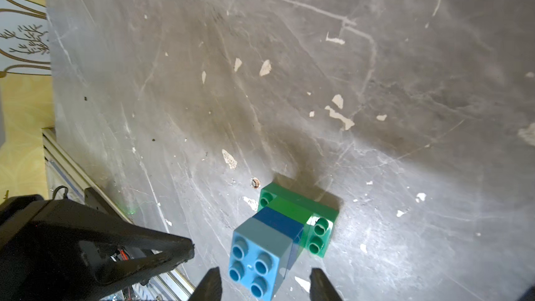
Question: Straight-line distance, gripper fingertips to the light blue square plastic brick near <261, 246> (centimetres)?
Answer: About 2.3 centimeters from the light blue square plastic brick near <261, 246>.

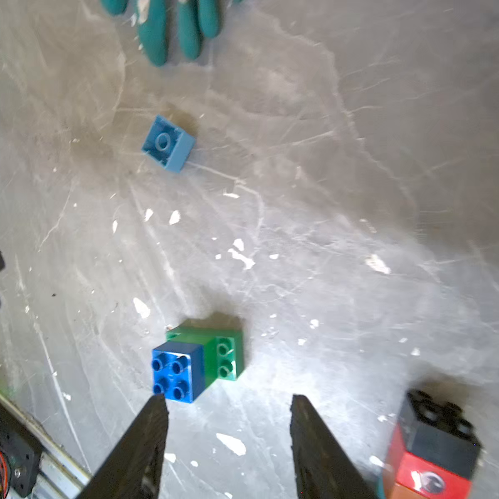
Question: Straight-line distance, gripper fingertips to the blue brick near <168, 146> (centimetres)?
Answer: About 19.2 centimeters from the blue brick near <168, 146>.

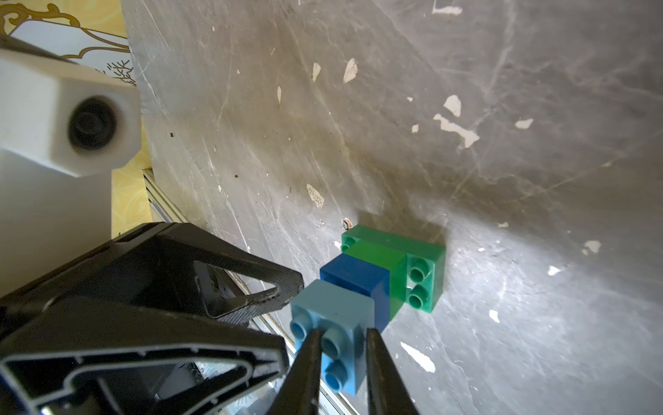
Question: Straight-line distance, gripper fingertips to the light blue square plastic brick near <330, 307> (centimetres)?
Answer: About 1.5 centimeters from the light blue square plastic brick near <330, 307>.

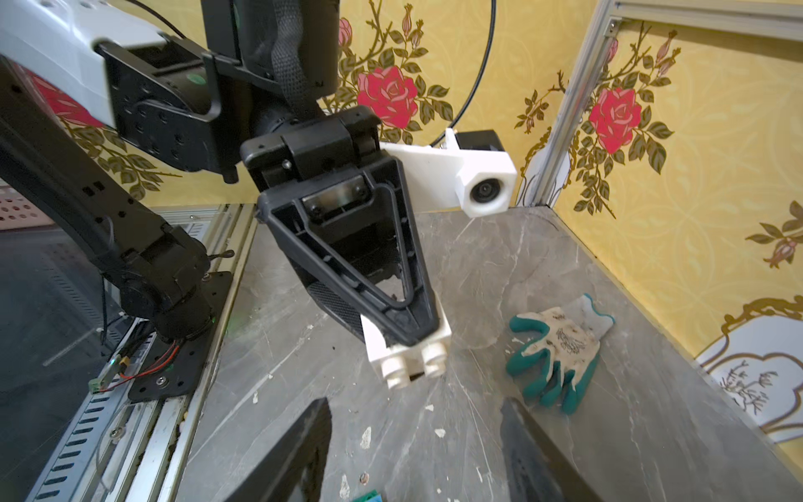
Question: Straight-line distance, gripper fingertips to the teal-fingered glove (centimetres)?
Answer: About 41.3 centimeters from the teal-fingered glove.

